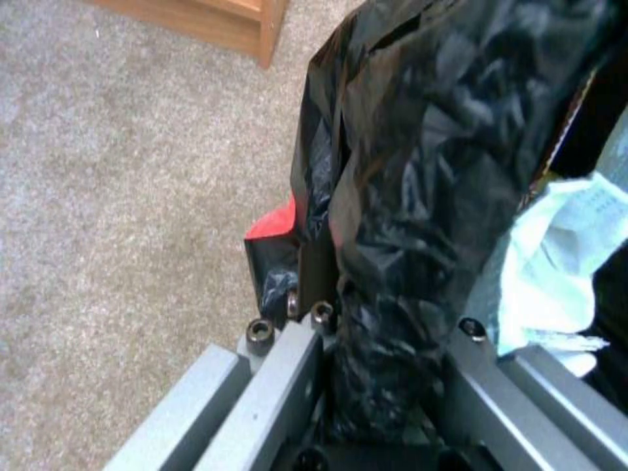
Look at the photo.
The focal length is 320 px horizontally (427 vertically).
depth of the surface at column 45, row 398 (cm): 30
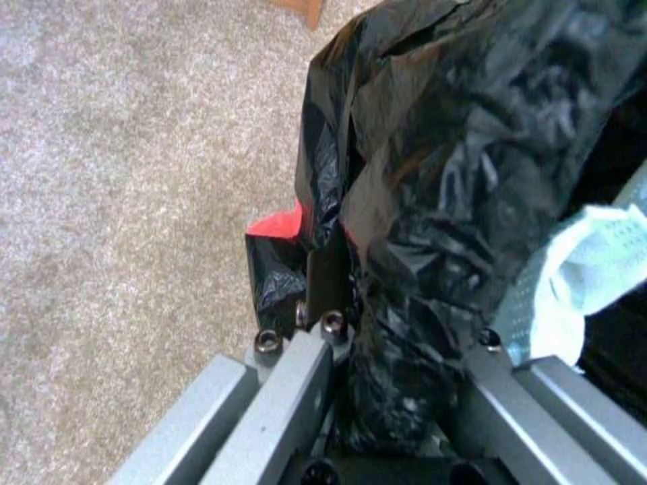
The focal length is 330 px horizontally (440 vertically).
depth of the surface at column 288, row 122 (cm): 40
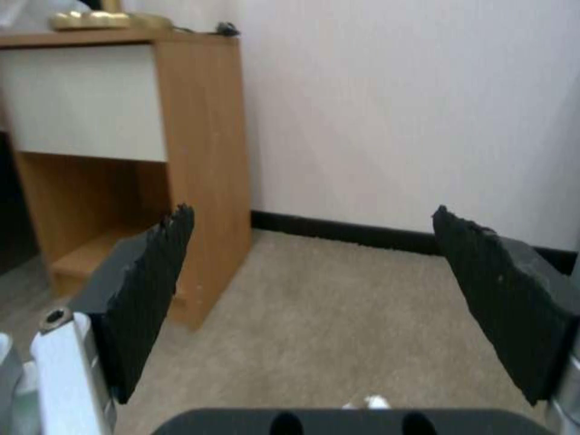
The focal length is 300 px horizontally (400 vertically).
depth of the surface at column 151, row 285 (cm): 9
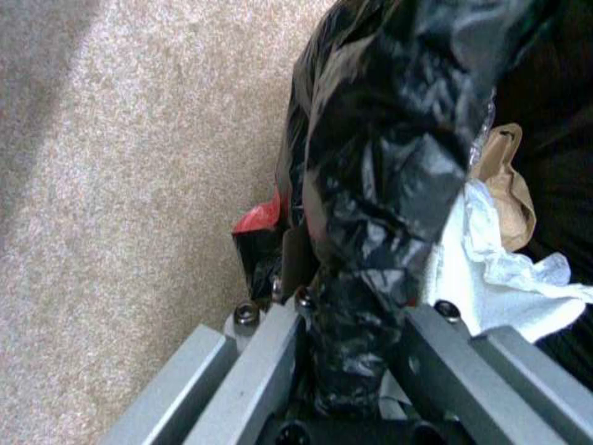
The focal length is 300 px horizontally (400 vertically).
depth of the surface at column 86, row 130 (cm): 30
